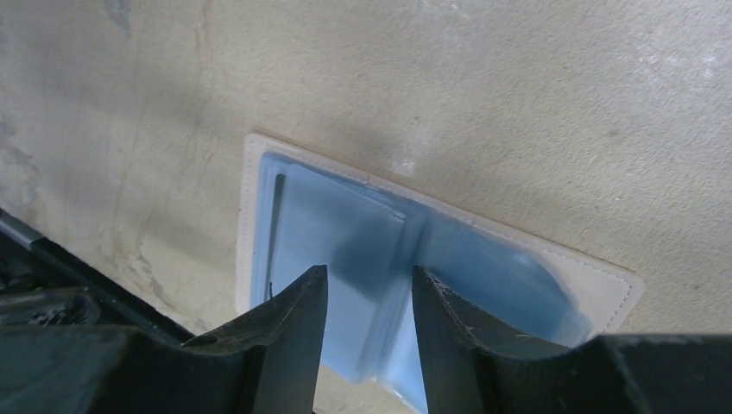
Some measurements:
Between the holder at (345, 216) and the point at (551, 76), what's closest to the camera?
point at (551, 76)
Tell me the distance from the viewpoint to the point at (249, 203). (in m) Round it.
0.18
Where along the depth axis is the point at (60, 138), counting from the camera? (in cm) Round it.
22
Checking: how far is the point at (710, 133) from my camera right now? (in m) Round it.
0.10
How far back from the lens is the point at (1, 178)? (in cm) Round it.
27
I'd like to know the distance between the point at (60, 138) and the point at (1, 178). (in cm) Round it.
10
